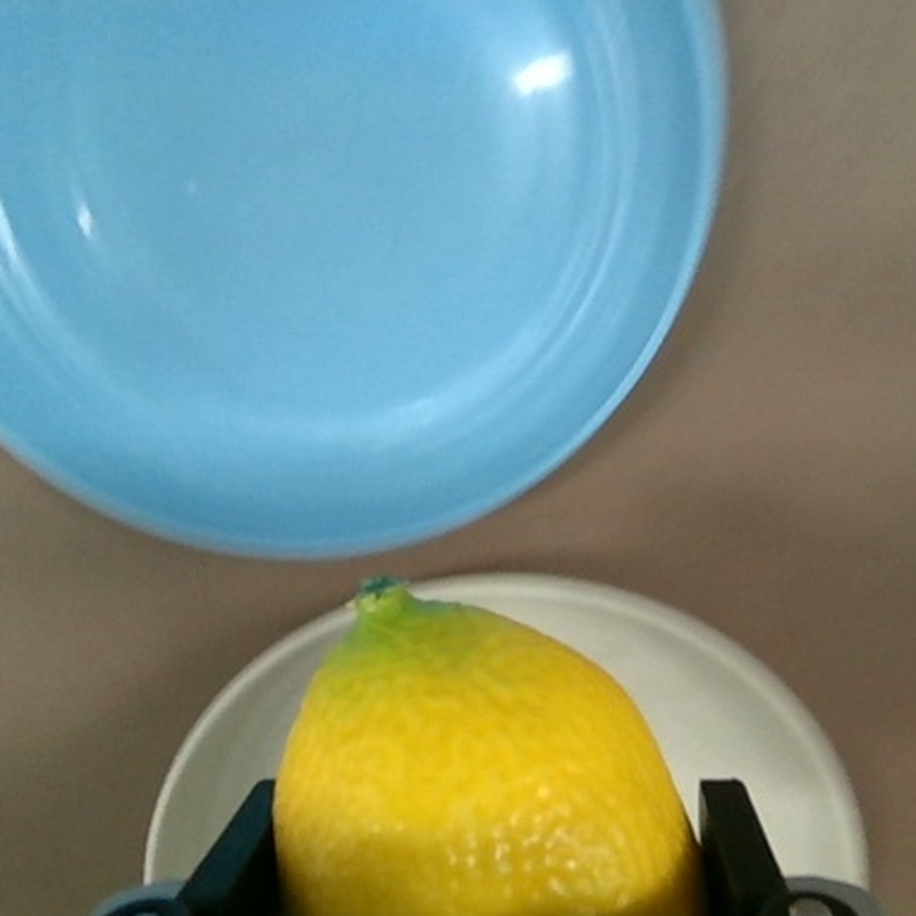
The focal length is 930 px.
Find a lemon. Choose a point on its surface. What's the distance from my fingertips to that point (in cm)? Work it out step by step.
Where the fingertips would meet: at (502, 809), depth ≈ 16.4 cm
Lemon: at (491, 857), depth ≈ 11.4 cm
Forward = object depth - fingertip depth = 11.4 - 16.4 = -5.0 cm
Right of the fingertips ≈ 0.2 cm
Down from the fingertips ≈ -1.2 cm
Total distance = √(forward² + right² + down²) = √((-5.0)² + 0.2² + (-1.2)²) = 5.1 cm
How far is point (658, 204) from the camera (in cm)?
21.3
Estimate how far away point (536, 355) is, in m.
0.226
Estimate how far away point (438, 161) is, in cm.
21.9
